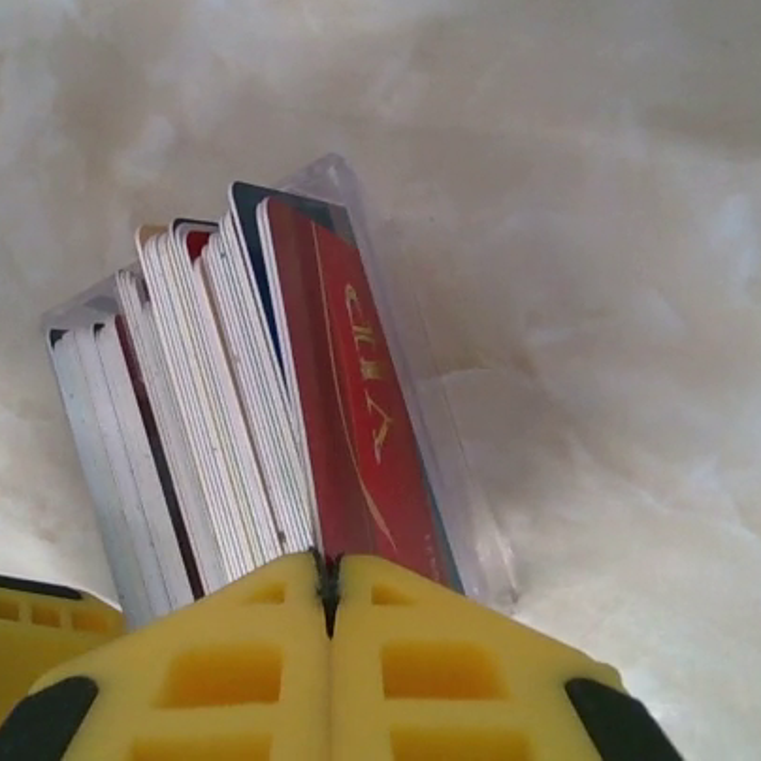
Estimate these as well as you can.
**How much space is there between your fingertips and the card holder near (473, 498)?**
Distance from the fingertips to the card holder near (473, 498): 0.10 m.

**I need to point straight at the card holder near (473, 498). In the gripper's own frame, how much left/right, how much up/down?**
Move 0.03 m right and 0.05 m down.

